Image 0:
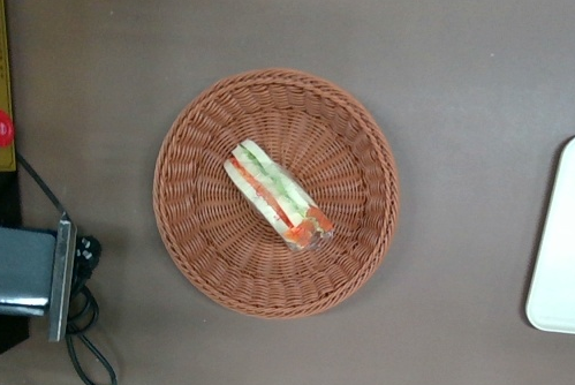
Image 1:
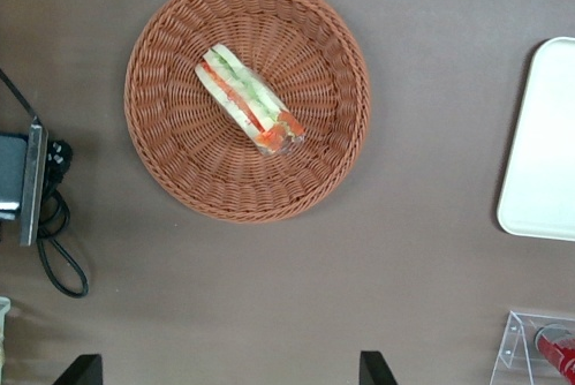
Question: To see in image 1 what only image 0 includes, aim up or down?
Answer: up

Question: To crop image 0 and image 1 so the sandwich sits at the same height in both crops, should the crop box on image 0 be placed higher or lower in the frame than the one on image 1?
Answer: lower

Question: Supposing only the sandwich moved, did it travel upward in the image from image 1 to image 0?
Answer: no

